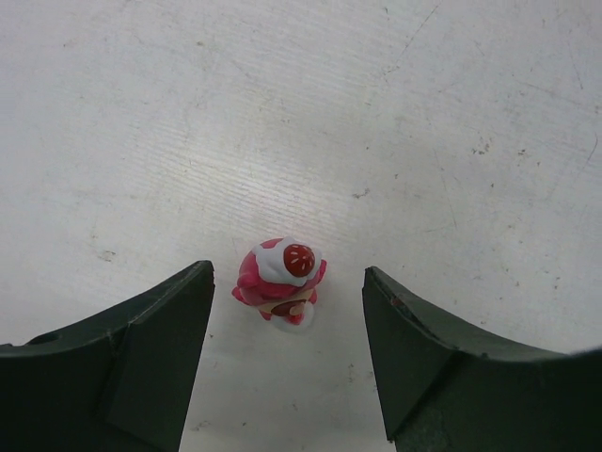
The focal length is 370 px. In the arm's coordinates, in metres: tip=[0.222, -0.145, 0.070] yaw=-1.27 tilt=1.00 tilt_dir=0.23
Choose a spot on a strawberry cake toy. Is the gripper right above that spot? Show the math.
Strawberry cake toy: at (280, 272)
Going straight down, the gripper lands at: (286, 272)
Gap right in the image ≈ -0.003 m
Gap up in the image ≈ 0.000 m
Image right, in the arm's axes = (cos(yaw), sin(yaw)) = (cos(-1.27), sin(-1.27)) = (0.296, -0.955)
Image up, in the arm's axes = (-sin(yaw), cos(yaw)) = (0.955, 0.296)
Move = gap right · image right + gap up · image up = -0.003 · (0.296, -0.955) + 0.000 · (0.955, 0.296) = (-0.001, 0.003) m
Goal = tip + move = (0.222, -0.145) + (-0.001, 0.003) = (0.221, -0.142) m
Length of the move = √((-0.001)² + 0.003²) = 0.003 m
Lined up (within 0.02 m)? 0.003 < 0.02, so yes
